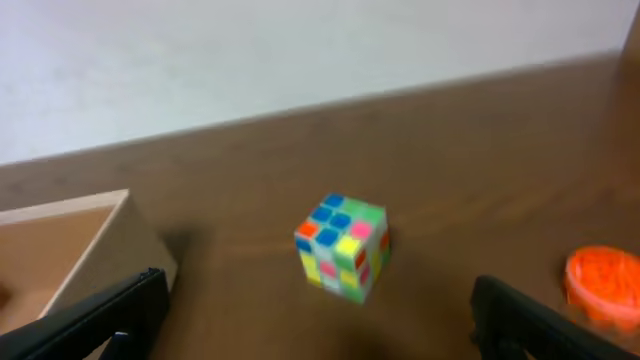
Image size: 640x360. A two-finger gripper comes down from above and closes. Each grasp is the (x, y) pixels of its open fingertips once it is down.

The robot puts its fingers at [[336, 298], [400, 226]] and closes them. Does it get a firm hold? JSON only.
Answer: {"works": true}

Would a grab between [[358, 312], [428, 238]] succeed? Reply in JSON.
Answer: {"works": false, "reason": "slips"}

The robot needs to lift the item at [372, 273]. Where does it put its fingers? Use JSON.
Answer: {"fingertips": [[293, 260], [395, 235]]}

